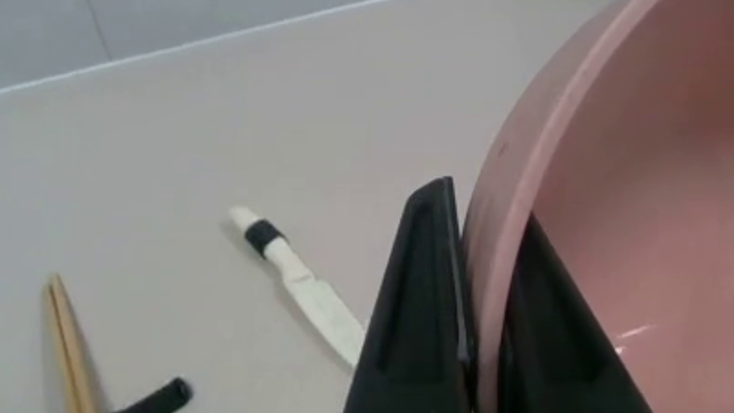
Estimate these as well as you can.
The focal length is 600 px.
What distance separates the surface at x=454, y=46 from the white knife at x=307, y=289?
approximately 43.4 centimeters

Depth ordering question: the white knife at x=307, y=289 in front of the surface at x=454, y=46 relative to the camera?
yep

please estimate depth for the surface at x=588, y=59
approximately 8.2 centimeters

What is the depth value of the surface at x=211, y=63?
approximately 71.7 centimeters

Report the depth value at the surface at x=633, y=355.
approximately 13.7 centimeters

